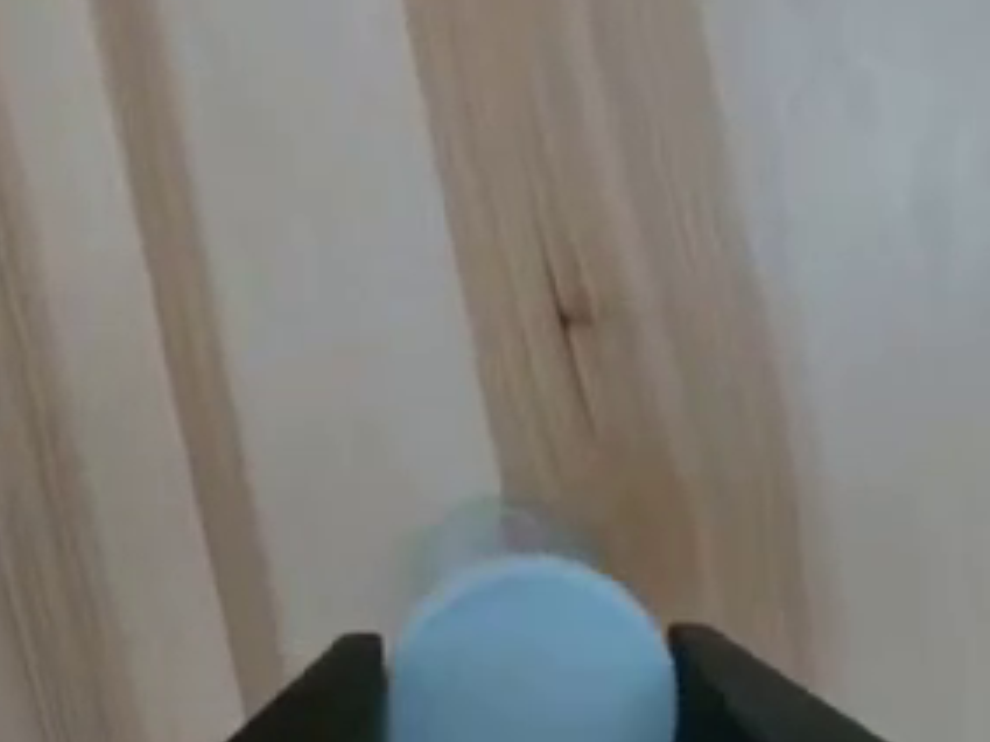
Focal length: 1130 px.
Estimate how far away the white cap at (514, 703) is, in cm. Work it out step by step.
True size ≈ 2.4 cm
Opposite edges: (390, 703), (673, 703)
Size in pixels = 673 - 390 = 283 px
Distance = focal length × true size / size in pixels = 1130 × 2.4 / 283 = 9.6 cm
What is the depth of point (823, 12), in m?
0.142
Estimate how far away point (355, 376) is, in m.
0.158
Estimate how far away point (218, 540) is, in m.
0.164
